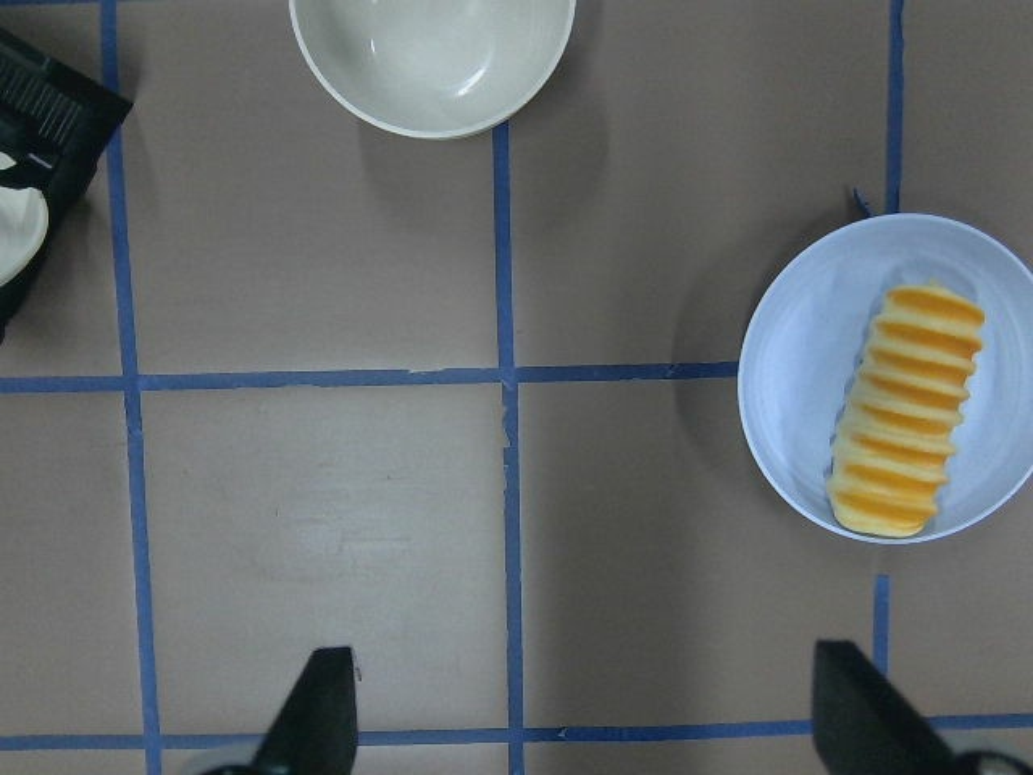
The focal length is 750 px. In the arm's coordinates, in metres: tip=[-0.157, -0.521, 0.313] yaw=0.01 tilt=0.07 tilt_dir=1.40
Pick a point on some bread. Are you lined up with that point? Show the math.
Bread: at (891, 448)
Going straight down, the gripper lands at: (538, 460)
Offset right in the picture ≈ 0.205 m
Offset up in the picture ≈ 0.008 m
Picture right, in the arm's axes = (cos(yaw), sin(yaw)) = (cos(0.01), sin(0.01)) = (1.000, 0.010)
Picture up, in the arm's axes = (-sin(yaw), cos(yaw)) = (-0.010, 1.000)
Move = offset right × picture right + offset up × picture up = 0.205 × (1.000, 0.010) + 0.008 × (-0.010, 1.000) = (0.205, 0.010) m
Target = tip + move = (-0.157, -0.521) + (0.205, 0.010) = (0.048, -0.511) m
Length of the move = √(0.205² + 0.010²) = 0.205 m
Lined up (within 0.02 m)? 0.205 ≥ 0.02, so no
